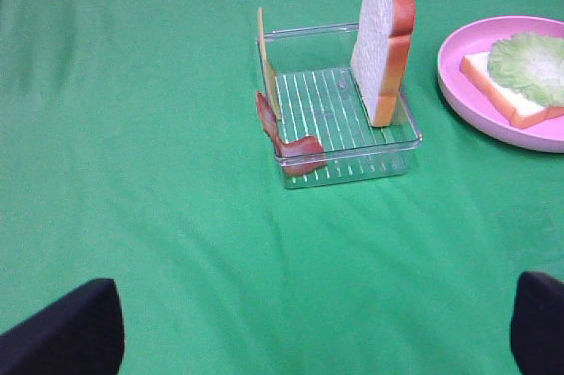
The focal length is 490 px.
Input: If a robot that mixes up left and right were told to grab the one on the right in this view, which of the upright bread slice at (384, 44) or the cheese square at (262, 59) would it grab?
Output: The cheese square.
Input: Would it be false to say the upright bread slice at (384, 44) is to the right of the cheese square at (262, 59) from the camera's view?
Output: No.
